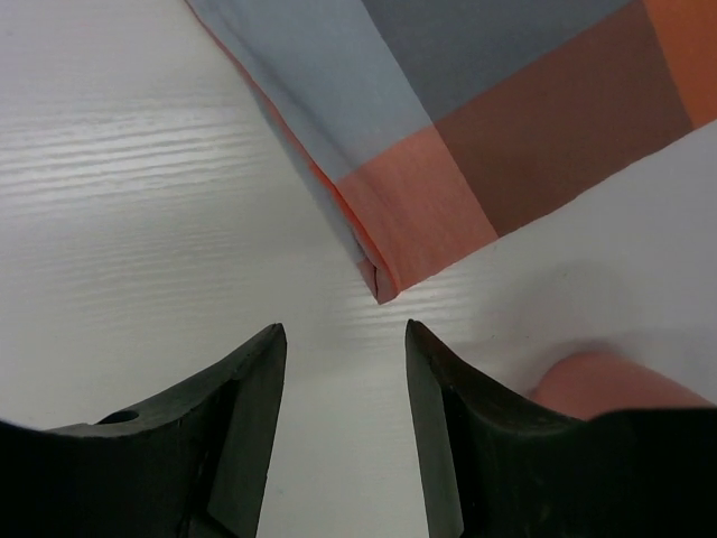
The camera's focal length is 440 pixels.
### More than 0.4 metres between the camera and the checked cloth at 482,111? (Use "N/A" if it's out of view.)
No

